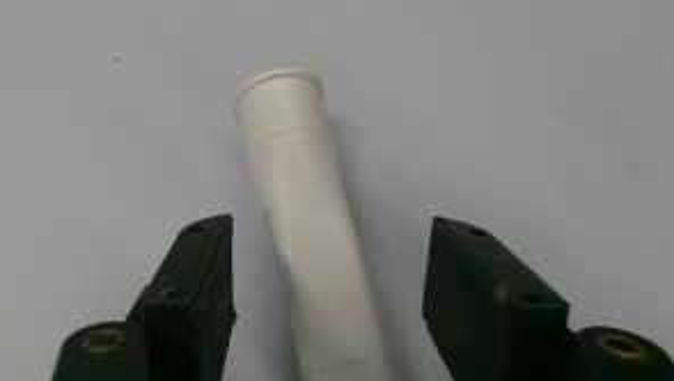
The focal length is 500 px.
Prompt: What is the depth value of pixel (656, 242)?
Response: It's 0.153m away.

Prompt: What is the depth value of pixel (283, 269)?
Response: It's 0.119m away.

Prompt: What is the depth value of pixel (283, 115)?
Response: It's 0.131m away.

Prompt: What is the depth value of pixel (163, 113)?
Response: It's 0.157m away.

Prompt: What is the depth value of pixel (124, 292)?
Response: It's 0.130m away.

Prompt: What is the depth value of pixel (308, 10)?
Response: It's 0.182m away.

